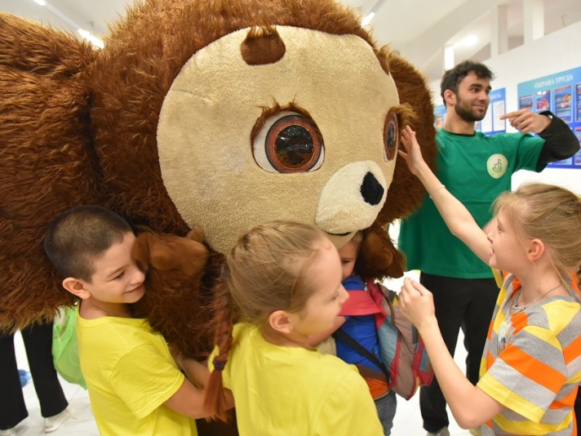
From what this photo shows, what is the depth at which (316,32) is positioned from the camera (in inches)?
35.9

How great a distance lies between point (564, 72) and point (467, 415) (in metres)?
3.25

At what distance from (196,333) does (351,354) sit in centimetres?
37

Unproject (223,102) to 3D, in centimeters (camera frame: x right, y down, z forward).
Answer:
(-14, -24, 86)

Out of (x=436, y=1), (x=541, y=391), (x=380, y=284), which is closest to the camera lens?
(x=541, y=391)

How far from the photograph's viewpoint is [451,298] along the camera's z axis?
1.70 meters

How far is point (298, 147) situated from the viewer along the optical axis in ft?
2.88

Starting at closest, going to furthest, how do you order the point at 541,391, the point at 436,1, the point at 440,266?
the point at 541,391, the point at 440,266, the point at 436,1

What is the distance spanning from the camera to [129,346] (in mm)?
882

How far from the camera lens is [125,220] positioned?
3.07 feet

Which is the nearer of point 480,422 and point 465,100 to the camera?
point 480,422

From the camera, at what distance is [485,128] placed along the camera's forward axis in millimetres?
4468

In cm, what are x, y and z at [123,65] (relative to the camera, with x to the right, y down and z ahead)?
(-36, -33, 92)

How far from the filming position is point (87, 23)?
19.4ft

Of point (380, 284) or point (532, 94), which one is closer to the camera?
point (380, 284)

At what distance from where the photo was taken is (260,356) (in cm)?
77

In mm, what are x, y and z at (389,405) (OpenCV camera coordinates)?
(245, 463, 1038)

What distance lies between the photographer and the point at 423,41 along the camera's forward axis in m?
6.90

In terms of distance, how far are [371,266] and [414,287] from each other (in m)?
0.17

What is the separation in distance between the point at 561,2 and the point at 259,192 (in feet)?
20.8

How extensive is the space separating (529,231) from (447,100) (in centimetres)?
114

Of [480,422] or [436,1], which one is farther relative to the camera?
[436,1]

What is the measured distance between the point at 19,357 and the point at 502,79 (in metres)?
4.60
